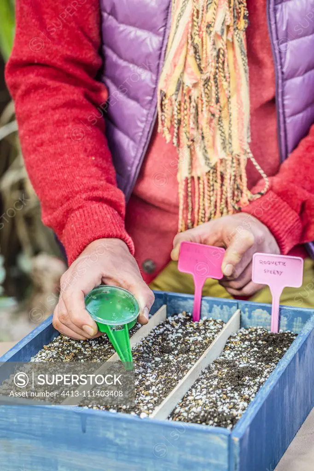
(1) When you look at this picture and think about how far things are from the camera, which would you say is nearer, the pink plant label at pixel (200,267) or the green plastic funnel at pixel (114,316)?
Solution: the green plastic funnel
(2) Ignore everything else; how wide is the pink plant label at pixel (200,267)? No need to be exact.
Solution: about 53 millimeters
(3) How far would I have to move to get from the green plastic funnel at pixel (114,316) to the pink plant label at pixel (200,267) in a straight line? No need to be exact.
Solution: about 180 millimeters
